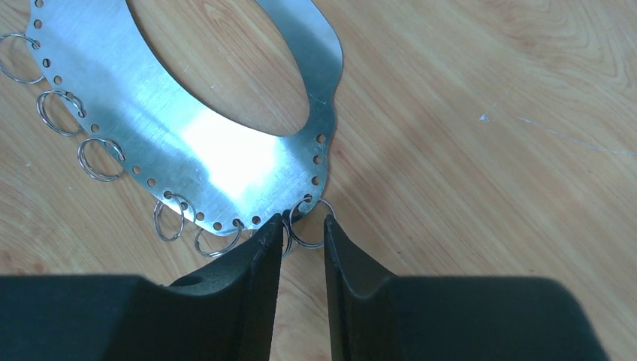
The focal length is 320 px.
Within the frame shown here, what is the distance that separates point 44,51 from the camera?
158 mm

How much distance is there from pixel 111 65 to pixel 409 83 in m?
0.142

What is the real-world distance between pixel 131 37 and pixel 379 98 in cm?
12.1

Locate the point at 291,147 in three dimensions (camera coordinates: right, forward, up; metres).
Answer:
(-0.011, 0.152, 0.014)

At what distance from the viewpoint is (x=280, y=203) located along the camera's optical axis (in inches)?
6.14

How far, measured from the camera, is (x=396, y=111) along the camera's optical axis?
147 mm

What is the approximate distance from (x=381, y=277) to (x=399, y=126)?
8.8 cm

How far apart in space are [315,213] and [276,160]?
0.031m

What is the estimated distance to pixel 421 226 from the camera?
0.501 feet

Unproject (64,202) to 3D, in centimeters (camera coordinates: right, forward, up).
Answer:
(-13.2, 16.8, -1.3)

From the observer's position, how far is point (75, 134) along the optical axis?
0.532 ft

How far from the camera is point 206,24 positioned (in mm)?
150

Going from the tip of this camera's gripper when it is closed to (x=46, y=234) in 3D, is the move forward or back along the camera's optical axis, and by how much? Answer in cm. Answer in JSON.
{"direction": "forward", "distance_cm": 2.2}

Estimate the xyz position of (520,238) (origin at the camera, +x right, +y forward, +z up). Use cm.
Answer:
(9.6, 14.9, -2.8)

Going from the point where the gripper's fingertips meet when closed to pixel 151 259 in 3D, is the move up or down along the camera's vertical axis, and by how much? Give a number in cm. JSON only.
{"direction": "down", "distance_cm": 2.2}

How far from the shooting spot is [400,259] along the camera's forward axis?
156 millimetres

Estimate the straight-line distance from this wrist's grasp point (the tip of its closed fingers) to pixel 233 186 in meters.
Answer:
0.038

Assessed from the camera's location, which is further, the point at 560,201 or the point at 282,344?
the point at 282,344

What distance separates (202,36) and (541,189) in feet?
0.564

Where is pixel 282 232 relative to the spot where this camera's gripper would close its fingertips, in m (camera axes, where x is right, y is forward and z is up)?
(-0.009, -0.001, -0.005)

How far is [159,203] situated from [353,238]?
0.099 meters

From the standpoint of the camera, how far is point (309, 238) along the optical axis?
15.8cm

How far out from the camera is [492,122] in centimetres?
14.4
